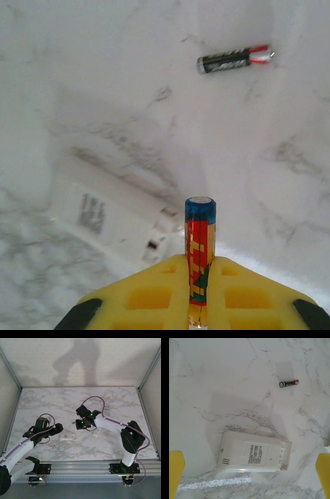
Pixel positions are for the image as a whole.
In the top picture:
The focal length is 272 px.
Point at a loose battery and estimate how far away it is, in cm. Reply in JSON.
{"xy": [235, 60], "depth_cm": 15.1}
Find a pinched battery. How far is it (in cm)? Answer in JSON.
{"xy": [200, 254], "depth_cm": 8.4}
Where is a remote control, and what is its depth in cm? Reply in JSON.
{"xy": [108, 216], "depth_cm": 18.5}
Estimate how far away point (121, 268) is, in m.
0.210
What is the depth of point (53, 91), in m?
0.210
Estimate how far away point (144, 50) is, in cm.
17.9
